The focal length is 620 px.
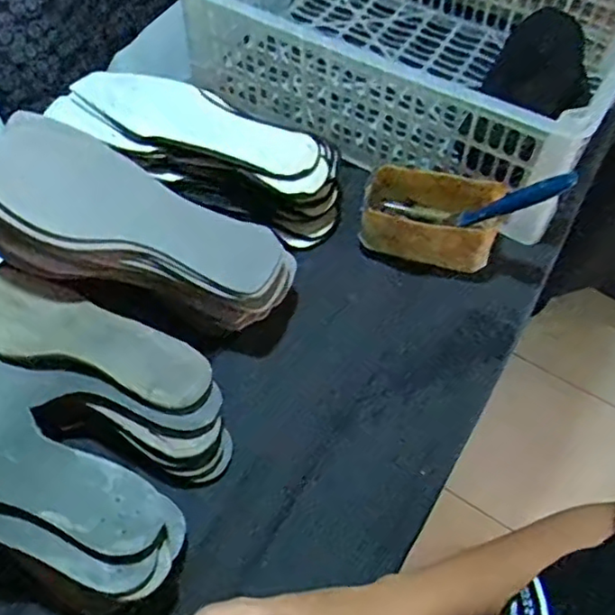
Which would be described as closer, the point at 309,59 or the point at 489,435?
the point at 309,59

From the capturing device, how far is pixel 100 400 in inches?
19.17

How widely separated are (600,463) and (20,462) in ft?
4.295

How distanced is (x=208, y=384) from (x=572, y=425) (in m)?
1.153

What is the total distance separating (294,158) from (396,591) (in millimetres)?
383

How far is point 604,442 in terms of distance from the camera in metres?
1.385

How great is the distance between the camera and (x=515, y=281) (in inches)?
23.36

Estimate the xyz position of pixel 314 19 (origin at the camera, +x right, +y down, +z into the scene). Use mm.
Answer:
(9, -375, 806)

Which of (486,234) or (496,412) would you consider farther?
(496,412)

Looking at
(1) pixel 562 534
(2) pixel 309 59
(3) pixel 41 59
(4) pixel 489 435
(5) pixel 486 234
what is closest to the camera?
(1) pixel 562 534

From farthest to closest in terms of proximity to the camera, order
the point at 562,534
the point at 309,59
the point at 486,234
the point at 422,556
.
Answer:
the point at 422,556
the point at 309,59
the point at 486,234
the point at 562,534

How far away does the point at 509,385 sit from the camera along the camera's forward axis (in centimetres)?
135.8

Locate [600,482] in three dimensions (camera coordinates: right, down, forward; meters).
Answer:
(0.661, 0.396, 1.402)

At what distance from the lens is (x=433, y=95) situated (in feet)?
1.802

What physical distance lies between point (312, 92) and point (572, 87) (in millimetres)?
367

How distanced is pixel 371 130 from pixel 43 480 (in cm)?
45.3

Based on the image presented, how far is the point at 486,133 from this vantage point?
1.808 ft

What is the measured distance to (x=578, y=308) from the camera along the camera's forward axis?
1.458 metres

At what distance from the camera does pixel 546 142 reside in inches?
20.55

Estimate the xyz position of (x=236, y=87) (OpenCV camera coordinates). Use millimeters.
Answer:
(-81, -252, 708)

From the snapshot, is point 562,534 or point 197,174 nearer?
point 562,534

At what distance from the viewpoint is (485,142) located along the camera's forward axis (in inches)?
22.30

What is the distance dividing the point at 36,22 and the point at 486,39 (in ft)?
1.755
